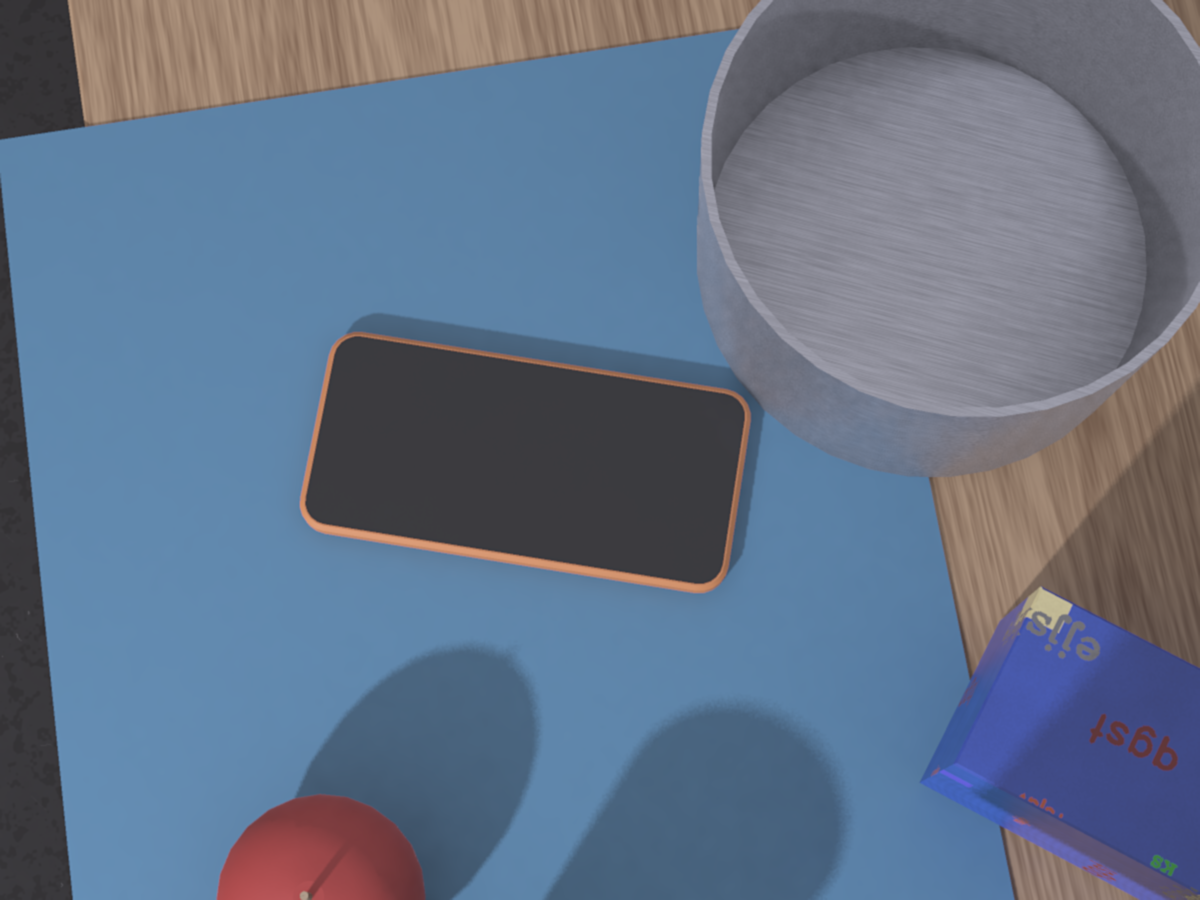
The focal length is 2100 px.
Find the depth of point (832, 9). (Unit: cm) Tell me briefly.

Estimated at 72.6 cm.

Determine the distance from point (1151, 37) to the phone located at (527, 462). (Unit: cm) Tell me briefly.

25.4 cm or so.

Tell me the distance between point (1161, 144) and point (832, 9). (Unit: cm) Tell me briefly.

That's roughly 12.2 cm.

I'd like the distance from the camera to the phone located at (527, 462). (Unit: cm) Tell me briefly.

Looks like 73.3 cm.

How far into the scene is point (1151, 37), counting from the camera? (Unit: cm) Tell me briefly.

Around 69.4 cm.

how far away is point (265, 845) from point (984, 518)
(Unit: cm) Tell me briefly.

I'd say 27.2 cm.

